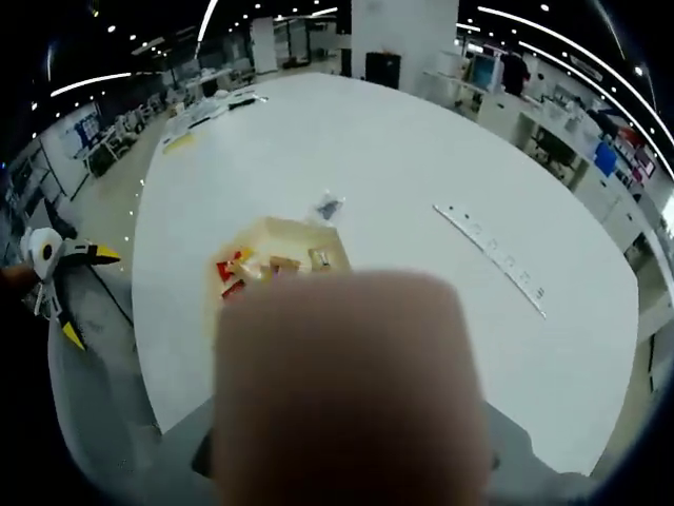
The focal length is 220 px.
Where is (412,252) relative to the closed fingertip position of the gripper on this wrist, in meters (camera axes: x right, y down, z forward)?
(0.091, -0.050, 0.189)

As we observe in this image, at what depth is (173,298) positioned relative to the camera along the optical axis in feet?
0.889

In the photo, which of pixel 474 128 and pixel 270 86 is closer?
pixel 474 128

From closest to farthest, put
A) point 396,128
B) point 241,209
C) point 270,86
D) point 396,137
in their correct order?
point 241,209
point 396,137
point 396,128
point 270,86

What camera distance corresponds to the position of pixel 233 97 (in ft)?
3.241

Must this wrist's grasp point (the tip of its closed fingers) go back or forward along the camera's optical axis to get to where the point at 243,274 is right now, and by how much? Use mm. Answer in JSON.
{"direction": "forward", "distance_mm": 143}

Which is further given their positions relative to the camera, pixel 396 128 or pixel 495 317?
pixel 396 128

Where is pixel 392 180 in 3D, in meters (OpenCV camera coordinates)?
(0.099, -0.135, 0.420)

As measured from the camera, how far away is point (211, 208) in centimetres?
38.7

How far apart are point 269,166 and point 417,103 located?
2.357ft

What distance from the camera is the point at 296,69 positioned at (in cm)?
468.4

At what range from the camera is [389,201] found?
383mm

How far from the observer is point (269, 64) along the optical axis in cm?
433.7

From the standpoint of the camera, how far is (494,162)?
491 mm

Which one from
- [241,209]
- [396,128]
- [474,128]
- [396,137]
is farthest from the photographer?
[474,128]

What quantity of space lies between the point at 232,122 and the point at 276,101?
24.8 centimetres

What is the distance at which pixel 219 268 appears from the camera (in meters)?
0.279

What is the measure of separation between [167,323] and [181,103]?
1.552 m

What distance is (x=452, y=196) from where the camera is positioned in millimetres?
394

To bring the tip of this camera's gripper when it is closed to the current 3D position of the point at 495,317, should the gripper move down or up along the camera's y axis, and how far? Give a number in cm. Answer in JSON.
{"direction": "down", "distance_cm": 4.0}

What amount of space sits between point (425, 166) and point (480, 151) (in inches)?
10.15

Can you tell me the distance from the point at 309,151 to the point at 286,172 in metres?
0.096

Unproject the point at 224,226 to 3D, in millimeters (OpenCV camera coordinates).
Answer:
(-208, -41, 356)

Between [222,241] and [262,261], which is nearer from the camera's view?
[262,261]

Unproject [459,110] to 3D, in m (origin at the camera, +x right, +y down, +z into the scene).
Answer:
(1.442, -1.706, 2.075)

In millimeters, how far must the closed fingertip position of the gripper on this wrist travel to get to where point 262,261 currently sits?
207

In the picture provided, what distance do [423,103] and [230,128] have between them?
0.798 meters
